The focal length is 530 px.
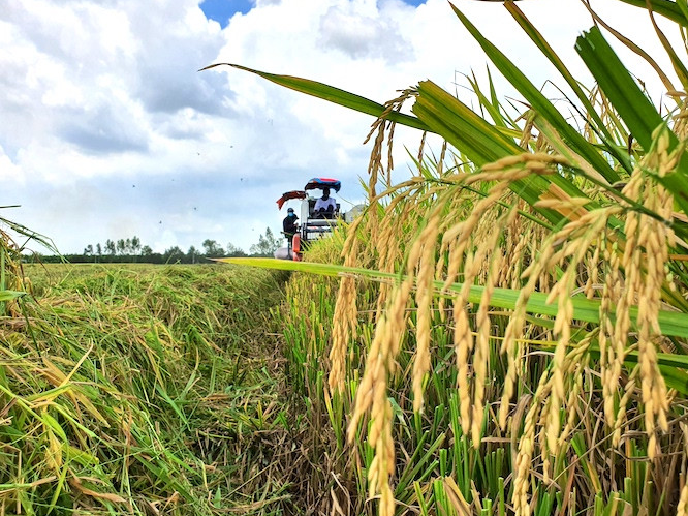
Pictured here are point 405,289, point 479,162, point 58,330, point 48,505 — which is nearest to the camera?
point 405,289

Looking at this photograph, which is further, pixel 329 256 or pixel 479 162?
pixel 329 256

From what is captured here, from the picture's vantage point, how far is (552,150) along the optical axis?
0.94 metres

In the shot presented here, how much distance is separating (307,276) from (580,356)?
13.2 feet

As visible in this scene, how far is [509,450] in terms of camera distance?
1337 millimetres

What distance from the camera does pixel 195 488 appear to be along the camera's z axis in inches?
74.3

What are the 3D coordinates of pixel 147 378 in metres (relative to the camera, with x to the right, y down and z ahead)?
(-0.89, 0.54, 2.37)

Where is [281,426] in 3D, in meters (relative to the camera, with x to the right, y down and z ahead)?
(-0.30, 0.81, 2.53)

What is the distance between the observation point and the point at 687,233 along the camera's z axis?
747 millimetres

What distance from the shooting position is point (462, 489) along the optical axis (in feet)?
4.17

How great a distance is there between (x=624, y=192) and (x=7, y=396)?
4.92ft

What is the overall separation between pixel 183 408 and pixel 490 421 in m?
1.58

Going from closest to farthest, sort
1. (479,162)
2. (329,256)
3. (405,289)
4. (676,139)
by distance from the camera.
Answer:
(405,289) < (676,139) < (479,162) < (329,256)

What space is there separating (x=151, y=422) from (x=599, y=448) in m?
1.61

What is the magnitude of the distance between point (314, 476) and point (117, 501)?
805 millimetres

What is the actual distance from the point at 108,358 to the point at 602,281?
1.74 m

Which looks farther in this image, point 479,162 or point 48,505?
point 48,505

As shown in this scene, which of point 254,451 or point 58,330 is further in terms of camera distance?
point 254,451

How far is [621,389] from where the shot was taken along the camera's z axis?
3.61 feet

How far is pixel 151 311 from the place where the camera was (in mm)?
3390

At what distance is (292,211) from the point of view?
1628 cm

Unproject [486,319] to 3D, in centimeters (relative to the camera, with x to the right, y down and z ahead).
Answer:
(11, 5, 40)

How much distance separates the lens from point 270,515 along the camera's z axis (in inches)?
75.4
